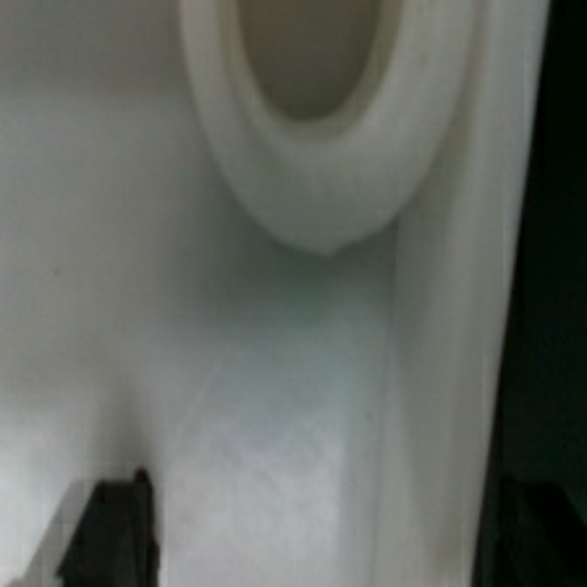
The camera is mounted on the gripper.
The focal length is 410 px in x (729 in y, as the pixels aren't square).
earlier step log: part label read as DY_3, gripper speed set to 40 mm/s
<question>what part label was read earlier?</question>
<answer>the part label was DY_3.</answer>
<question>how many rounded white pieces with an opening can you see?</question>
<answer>just one</answer>
<question>How far does the spot @ <315, 79> lie from the point of view of this shot?</question>
<answer>About 77 mm</answer>
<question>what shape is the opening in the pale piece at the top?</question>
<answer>it's a rounded, oval-looking opening.</answer>
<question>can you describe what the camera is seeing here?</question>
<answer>it's a blurry close-up of a pale, whitish surface with a raised edge along the right side. a rounded white piece with an opening sticks into view at the top, and there are dark gripper-like tips at the bottom. the far right is almost completely black.</answer>
